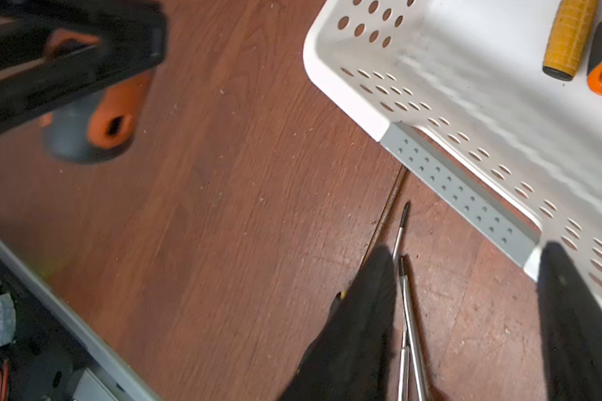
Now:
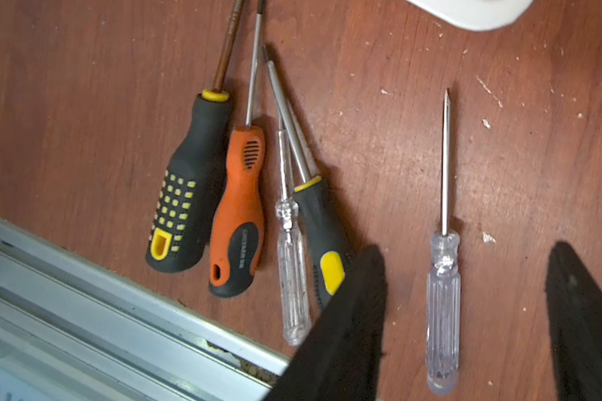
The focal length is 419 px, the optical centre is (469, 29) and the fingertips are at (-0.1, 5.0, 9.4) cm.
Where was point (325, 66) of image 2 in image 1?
[454, 290]
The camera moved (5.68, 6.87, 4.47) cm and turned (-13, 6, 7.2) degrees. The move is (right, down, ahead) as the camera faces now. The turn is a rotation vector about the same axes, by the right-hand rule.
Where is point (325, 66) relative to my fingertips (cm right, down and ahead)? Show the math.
In image 1: (454, 290)
Lens distortion: small
With the camera's turn undone = (454, 290) rotated by (13, -6, -7.2) degrees = (438, 176)
Disparity in x = 438 - 325 = 113 px
Pixels from centre = 438 - 469 = -31 px
Depth = (focal length · move right - pixels from centre · move ahead) / disparity = (419 · 5.68 - (-31) · 4.47) / 113 = (2379.92 - (-138.57)) / 113 = 2518.49 / 113 = 22.3 cm
Right of the camera = (x - centre x) · depth / focal length = (325 - 469) · 22.3 / 419 = -7.7 cm
Down from the camera = (y - centre y) · depth / focal length = (66 - 29) · 22.3 / 419 = 2.0 cm
From the fingertips = (right, down, depth) - fingertips = (-7.7, 2.0, 22.3) - (-0.1, 5.0, 9.4) = (-7.6, -3.0, 12.9) cm
Between the fingers? no
